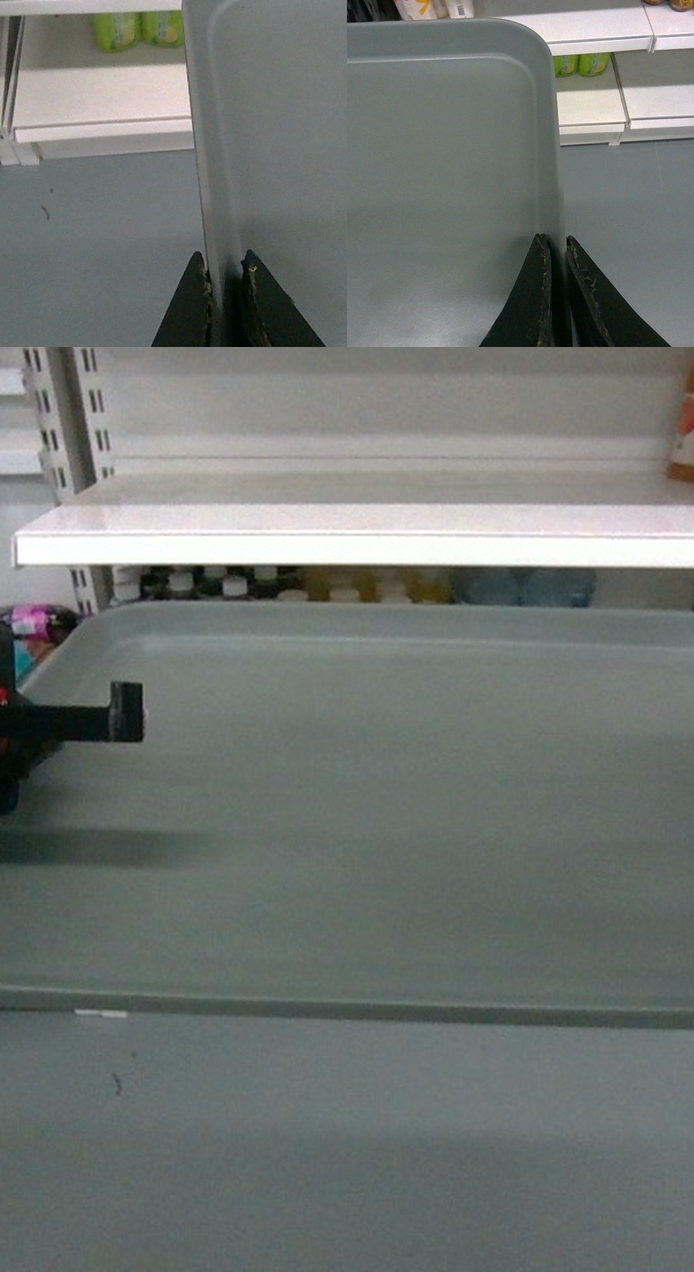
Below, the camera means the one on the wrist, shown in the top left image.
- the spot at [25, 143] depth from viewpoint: 35.7 in.
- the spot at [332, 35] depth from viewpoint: 5.6 in.
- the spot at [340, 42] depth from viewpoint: 5.5 in.
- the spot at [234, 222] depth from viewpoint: 4.4 in.
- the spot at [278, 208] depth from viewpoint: 4.4 in.
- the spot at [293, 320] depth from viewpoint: 3.0 in.
